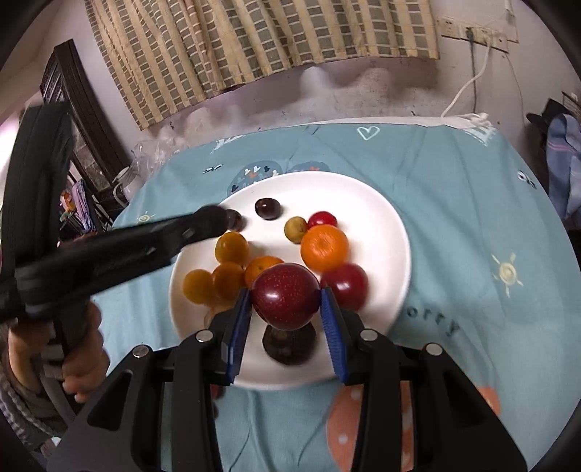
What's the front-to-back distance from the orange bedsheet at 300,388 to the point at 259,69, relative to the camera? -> I don't see any orange bedsheet in this image.
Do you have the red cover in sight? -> no
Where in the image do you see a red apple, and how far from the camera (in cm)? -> 285,299, 11.1 cm
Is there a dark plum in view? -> yes
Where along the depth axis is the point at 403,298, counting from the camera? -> Relative to the camera, the point at 403,298 sits at a depth of 14.6 cm.
